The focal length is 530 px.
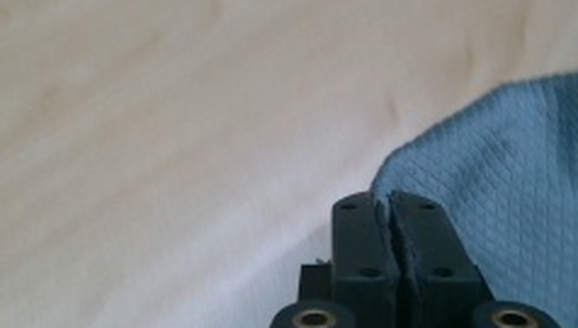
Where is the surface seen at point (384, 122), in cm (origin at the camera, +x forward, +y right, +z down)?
(20.9, 3.8, -1.6)

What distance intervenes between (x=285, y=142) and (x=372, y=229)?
112mm

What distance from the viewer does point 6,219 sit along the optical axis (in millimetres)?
185

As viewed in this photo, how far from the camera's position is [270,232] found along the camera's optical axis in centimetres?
17.9

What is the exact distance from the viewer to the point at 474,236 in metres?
0.133

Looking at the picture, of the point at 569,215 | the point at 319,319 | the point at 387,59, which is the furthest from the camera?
the point at 387,59

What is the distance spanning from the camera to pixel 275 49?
9.32 inches

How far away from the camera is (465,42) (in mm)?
239

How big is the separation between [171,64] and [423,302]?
7.15 inches

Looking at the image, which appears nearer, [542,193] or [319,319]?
[319,319]

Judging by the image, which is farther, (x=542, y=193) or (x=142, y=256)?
(x=142, y=256)

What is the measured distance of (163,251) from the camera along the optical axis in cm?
17.6

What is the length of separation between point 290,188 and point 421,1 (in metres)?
0.128

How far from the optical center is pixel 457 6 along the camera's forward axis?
25.6 cm

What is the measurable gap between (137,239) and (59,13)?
13.1 centimetres

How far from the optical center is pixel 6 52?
237mm

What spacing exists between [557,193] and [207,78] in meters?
0.144

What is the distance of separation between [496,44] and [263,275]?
153 mm

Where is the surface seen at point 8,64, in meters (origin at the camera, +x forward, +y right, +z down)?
(0.232, -0.117, -0.041)

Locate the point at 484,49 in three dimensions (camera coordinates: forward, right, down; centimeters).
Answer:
(23.6, 8.8, -5.1)

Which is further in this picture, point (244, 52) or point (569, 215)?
point (244, 52)

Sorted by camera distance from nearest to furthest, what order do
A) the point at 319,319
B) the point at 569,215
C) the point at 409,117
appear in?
the point at 319,319
the point at 569,215
the point at 409,117

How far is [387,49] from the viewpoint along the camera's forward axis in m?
0.236
